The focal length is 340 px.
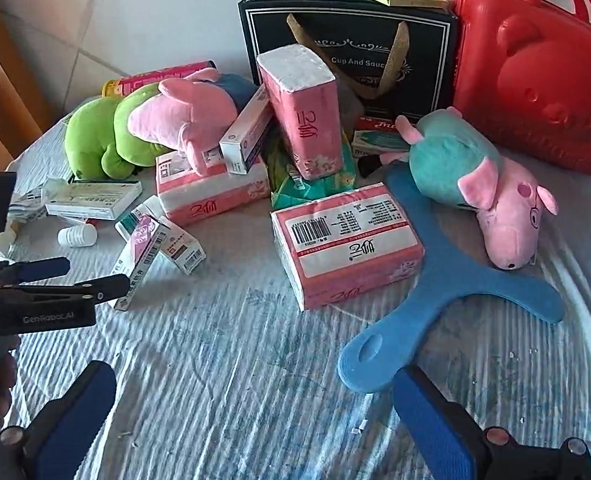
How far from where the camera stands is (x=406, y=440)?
229 millimetres

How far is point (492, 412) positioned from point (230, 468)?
0.234 meters

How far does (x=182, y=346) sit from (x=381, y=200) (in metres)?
0.230

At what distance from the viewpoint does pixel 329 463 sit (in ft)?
0.724

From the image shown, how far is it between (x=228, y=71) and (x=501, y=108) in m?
0.471

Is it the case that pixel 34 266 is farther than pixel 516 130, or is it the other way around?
pixel 516 130

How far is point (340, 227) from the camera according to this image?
0.955 feet

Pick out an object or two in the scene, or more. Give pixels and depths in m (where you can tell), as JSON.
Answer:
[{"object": "teal-and-pink pig plush", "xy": [479, 179], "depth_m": 0.299}, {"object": "black gift bag", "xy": [349, 38], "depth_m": 0.372}, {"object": "blue flat toy", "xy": [441, 293], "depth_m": 0.290}, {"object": "red bear-shaped case", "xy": [539, 76]}]

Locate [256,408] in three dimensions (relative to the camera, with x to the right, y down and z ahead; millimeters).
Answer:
(-30, 139, 252)

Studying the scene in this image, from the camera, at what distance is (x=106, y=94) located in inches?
19.58

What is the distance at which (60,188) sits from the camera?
0.383 meters

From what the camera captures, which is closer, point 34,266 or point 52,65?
point 34,266

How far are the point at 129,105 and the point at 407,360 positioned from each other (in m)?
0.424

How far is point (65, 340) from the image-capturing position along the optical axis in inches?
11.38

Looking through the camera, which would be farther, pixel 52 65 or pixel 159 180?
pixel 52 65

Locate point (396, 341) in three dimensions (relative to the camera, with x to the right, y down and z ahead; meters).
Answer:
(0.088, 0.083, 0.266)

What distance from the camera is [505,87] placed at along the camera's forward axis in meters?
0.335

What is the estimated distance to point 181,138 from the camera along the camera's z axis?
0.309 m
